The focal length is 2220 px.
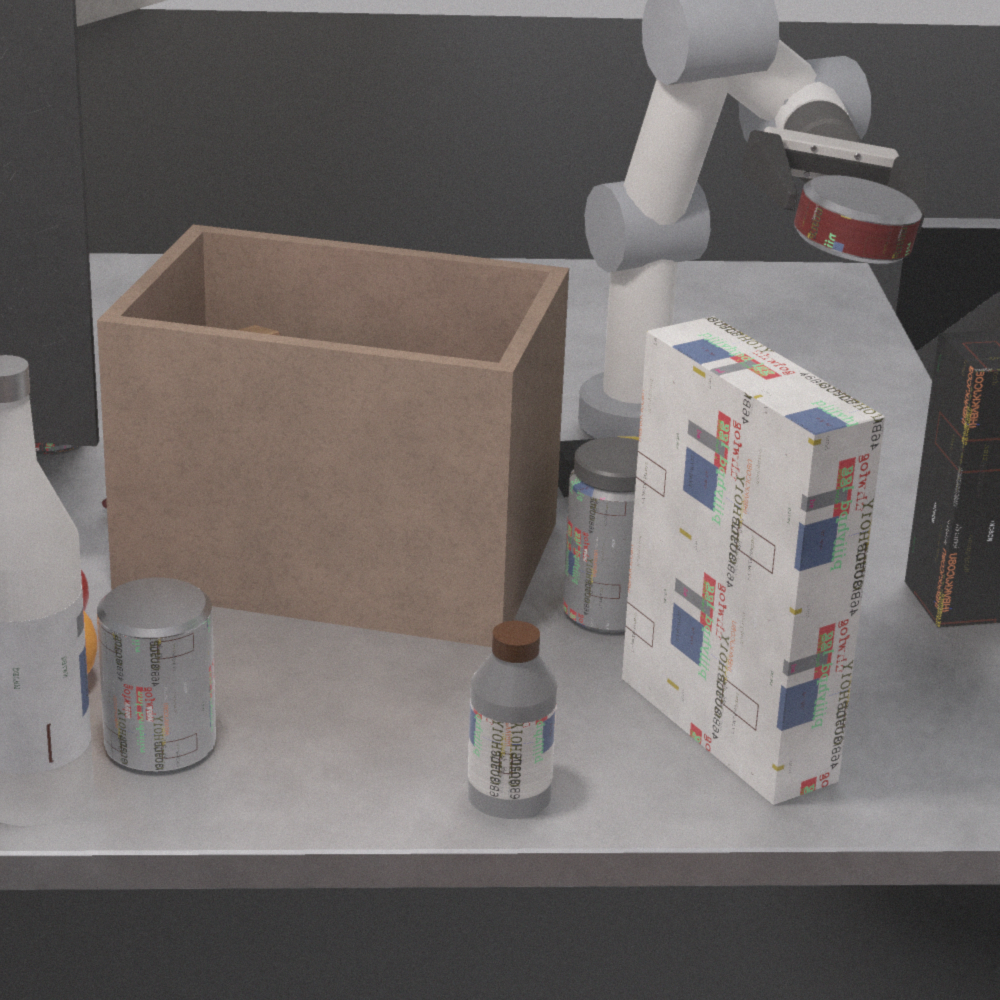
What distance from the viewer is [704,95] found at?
67.93 inches

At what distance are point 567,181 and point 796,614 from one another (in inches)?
141.42

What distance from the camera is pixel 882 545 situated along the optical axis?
1.768m

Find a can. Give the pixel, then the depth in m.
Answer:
(857, 219), 1.521 m

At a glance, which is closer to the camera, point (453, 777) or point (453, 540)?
point (453, 777)

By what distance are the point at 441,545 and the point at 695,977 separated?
3.597ft

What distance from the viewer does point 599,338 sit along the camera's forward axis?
6.945 ft

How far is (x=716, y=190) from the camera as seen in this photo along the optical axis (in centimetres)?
486.9

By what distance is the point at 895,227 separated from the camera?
1.527 meters

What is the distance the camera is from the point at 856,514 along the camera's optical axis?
137.1 centimetres

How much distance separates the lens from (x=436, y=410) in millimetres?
1533

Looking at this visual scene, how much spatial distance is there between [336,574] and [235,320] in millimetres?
256

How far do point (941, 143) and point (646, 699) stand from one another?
3.903 meters

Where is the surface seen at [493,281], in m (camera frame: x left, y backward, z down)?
(0.005, -1.685, -0.166)

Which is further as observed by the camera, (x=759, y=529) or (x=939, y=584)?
(x=939, y=584)

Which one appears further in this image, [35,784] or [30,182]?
[30,182]

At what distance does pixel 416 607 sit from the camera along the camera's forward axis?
1609mm

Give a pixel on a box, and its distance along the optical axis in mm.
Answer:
[749, 553], 1407 mm

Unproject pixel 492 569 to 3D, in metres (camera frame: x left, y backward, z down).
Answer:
(0.005, -1.580, 0.050)
